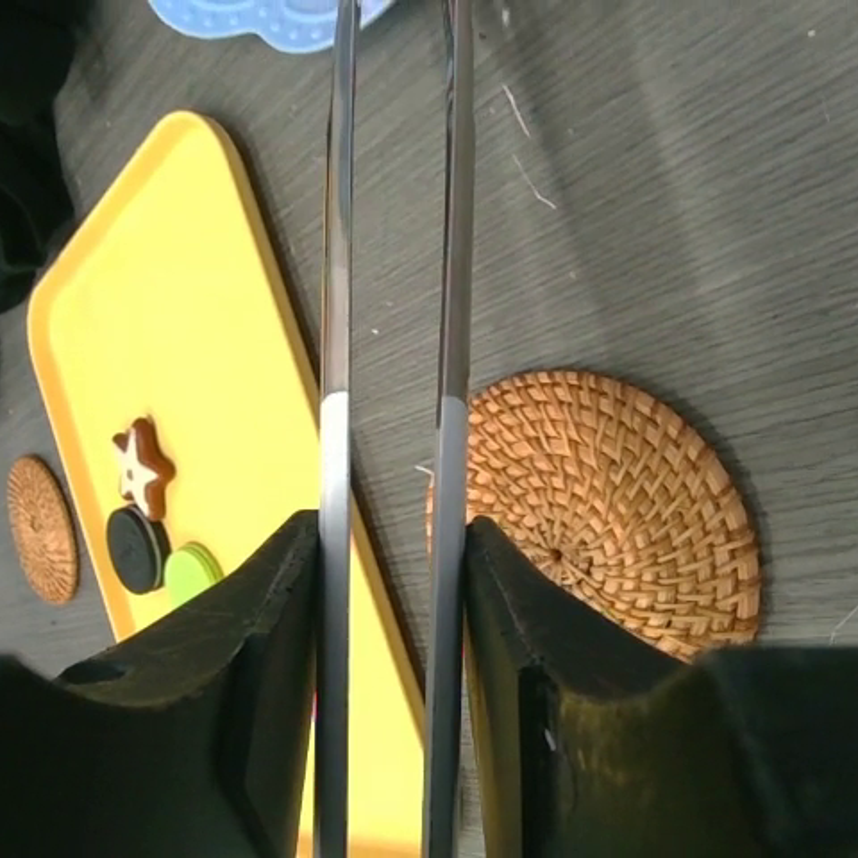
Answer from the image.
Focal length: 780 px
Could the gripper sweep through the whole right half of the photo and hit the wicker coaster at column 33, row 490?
no

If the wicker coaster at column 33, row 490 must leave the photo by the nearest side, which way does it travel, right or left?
left

